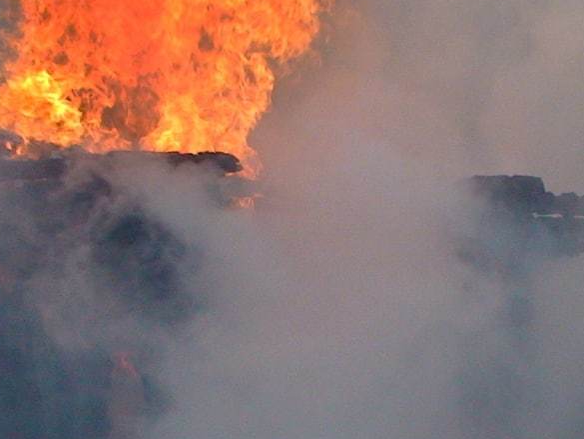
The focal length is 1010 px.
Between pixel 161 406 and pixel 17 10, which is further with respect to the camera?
pixel 17 10

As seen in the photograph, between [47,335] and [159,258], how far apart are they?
0.61 m

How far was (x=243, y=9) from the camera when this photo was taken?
743 cm

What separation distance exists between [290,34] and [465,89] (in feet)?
16.1

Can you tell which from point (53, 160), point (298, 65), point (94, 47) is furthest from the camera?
point (298, 65)

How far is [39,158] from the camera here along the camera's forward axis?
4.65 metres

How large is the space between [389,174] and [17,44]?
11.4ft

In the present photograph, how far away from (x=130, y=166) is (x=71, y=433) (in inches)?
49.3

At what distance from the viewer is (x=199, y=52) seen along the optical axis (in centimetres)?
725

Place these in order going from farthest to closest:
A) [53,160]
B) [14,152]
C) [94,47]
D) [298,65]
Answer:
[298,65] → [94,47] → [14,152] → [53,160]

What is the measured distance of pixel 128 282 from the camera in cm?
482

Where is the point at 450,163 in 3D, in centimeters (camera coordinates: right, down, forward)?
(178, -63, 1128)

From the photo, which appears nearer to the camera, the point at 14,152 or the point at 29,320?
the point at 29,320

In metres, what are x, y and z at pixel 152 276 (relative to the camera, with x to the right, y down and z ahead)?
(-0.65, 0.27, 4.84)

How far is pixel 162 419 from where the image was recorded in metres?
4.90

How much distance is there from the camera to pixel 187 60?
7.19 metres

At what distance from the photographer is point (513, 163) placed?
12120mm

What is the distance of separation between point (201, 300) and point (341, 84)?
27.0ft

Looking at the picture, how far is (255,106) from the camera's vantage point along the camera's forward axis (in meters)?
7.49

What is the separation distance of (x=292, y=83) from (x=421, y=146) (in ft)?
6.49

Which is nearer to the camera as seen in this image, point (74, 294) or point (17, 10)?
point (74, 294)

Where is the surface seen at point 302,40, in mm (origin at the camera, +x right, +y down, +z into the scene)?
(104, -1598, 9140)

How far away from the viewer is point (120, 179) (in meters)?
4.73
